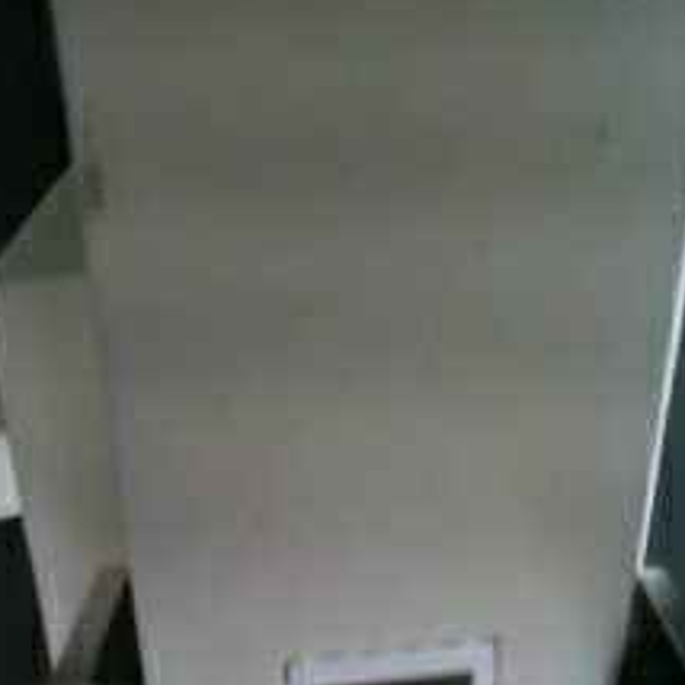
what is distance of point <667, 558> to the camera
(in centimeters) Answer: 28.7 centimeters
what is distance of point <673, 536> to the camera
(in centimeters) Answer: 28.4 centimeters
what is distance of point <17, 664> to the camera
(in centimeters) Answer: 25.1 centimeters
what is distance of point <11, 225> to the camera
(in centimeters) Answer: 20.7 centimeters
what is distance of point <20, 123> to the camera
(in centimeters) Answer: 20.0 centimeters
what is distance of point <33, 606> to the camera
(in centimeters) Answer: 24.5 centimeters
